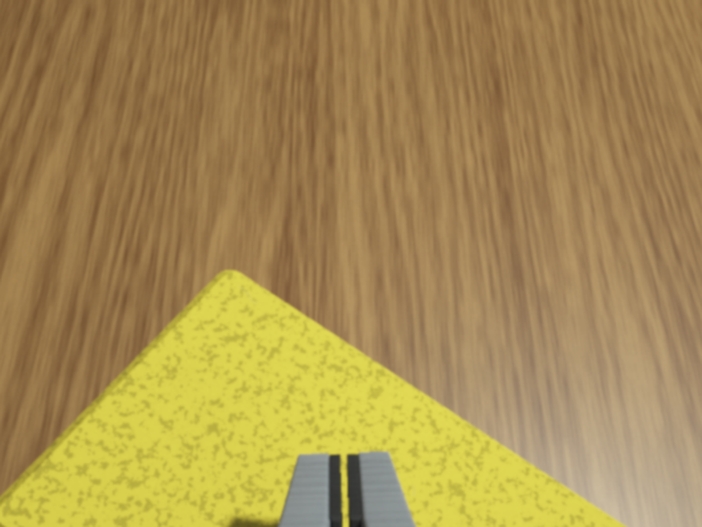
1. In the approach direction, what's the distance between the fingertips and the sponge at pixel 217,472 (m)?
0.013 meters
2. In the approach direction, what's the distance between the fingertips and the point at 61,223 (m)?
0.093 meters
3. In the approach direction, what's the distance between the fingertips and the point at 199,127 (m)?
0.126 meters
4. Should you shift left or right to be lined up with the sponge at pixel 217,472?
left
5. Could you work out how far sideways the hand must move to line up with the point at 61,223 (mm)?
70 millimeters left
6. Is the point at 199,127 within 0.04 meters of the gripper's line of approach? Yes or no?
no
